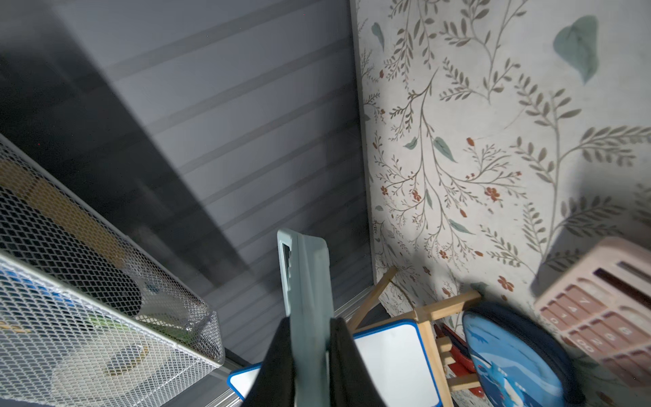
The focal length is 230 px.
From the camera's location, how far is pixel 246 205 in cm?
36.8

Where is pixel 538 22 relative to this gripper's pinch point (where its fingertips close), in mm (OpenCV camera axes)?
(138, -152, 46)

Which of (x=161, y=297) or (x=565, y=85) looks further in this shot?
(x=161, y=297)

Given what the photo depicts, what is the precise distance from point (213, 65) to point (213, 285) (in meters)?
0.348

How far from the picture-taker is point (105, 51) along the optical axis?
20.2 centimetres

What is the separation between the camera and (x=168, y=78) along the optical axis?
23.2cm

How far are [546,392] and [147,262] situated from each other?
0.463 metres

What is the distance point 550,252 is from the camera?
19.6 cm

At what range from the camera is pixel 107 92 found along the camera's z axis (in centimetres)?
22.0

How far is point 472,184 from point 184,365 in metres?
0.398

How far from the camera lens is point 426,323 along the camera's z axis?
0.283 meters

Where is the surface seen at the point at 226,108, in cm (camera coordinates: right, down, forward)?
(-10.6, -10.2, 27.3)

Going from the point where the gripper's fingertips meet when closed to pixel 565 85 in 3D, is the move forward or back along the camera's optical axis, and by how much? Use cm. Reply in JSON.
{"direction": "forward", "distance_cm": 4.8}

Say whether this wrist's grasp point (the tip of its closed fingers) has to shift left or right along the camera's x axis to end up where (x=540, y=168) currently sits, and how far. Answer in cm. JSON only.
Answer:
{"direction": "right", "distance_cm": 17.1}

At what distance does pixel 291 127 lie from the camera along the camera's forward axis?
1.071 feet

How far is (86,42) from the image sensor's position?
19.6 centimetres

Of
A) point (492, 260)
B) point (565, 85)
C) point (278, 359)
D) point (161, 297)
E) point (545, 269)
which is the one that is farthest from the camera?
point (161, 297)

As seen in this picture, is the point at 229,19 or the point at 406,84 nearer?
the point at 229,19

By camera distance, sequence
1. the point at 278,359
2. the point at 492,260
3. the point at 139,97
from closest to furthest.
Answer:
1. the point at 278,359
2. the point at 139,97
3. the point at 492,260

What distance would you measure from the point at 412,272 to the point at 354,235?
0.158 metres

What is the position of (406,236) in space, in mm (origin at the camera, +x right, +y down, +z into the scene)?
(158, 60, 395)

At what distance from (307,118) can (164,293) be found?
289 mm

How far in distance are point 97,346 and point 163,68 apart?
26.6cm

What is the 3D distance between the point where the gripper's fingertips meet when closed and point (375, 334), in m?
0.257

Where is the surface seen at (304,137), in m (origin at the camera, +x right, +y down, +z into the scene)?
(-0.017, -0.088, 0.347)

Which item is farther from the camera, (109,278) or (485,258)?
(485,258)

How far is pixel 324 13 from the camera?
268 mm
